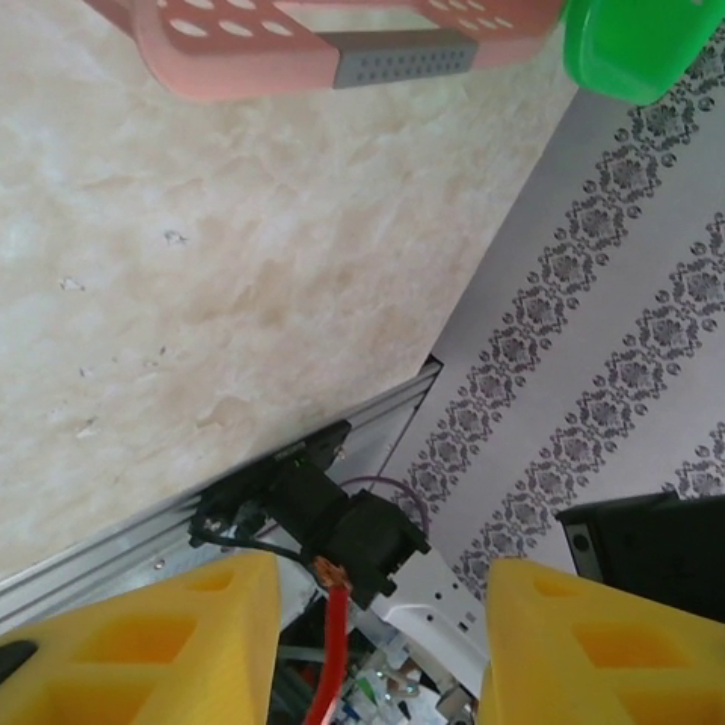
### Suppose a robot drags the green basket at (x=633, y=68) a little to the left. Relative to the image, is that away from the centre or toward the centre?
toward the centre

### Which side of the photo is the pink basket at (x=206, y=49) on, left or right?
left

